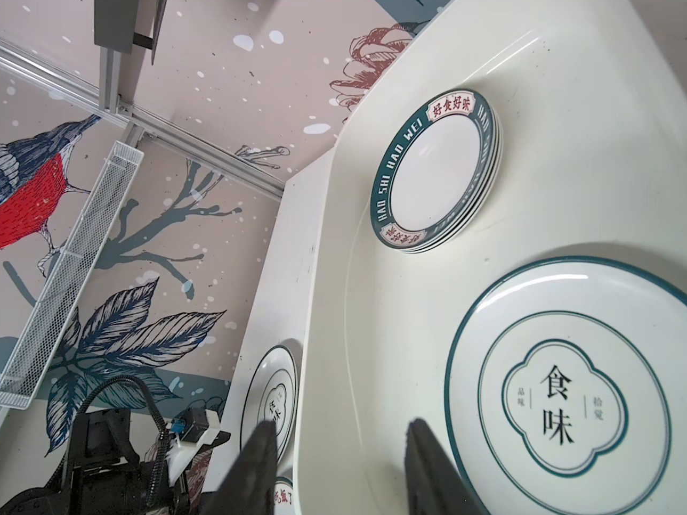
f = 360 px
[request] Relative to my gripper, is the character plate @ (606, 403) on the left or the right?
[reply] right
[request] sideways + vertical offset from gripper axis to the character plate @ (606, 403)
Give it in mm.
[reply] right by 164; down by 98
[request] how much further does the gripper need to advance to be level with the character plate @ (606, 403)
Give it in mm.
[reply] 87
